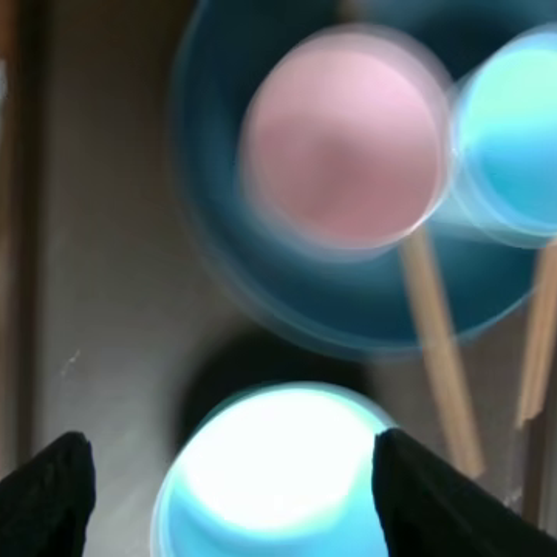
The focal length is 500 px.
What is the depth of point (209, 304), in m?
0.263
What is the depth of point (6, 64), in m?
0.240
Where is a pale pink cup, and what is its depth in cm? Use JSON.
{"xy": [345, 152], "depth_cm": 17.9}
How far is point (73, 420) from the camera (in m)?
0.257
